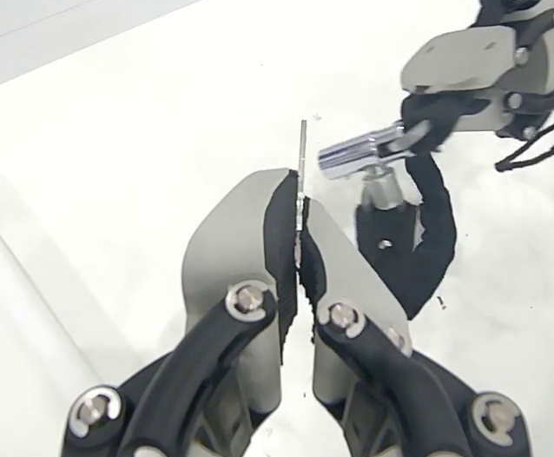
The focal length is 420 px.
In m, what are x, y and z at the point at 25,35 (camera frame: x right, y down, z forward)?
(-0.681, -0.521, 1.096)

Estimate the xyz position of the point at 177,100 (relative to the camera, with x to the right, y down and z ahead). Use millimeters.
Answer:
(-92, -118, 380)

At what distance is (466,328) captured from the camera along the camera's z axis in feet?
1.170

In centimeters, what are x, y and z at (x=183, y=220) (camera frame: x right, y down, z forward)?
(-7.5, -0.7, 34.0)

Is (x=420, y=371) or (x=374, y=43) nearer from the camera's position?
(x=420, y=371)

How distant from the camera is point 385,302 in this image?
95 millimetres

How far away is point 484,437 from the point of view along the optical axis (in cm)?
7.0

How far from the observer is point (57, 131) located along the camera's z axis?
0.345 meters

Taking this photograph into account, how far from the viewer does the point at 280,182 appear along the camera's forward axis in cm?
12.2

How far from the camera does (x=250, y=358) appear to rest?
8.7cm

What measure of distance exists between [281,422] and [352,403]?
236 millimetres

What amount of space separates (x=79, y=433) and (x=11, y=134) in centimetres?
33.9

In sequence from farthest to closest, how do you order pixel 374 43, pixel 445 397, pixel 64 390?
pixel 374 43 > pixel 64 390 > pixel 445 397

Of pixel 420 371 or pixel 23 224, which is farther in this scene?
pixel 23 224

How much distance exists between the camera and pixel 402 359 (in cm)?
8.1

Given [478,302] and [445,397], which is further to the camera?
[478,302]

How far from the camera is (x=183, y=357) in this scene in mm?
80

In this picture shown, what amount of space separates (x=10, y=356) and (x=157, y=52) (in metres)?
0.288

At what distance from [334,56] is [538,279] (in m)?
0.312

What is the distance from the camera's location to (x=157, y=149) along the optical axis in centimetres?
35.8

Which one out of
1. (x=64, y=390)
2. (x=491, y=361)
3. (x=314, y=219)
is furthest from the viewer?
(x=491, y=361)

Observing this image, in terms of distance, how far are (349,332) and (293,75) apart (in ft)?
1.251

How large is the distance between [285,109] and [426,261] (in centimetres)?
19.6
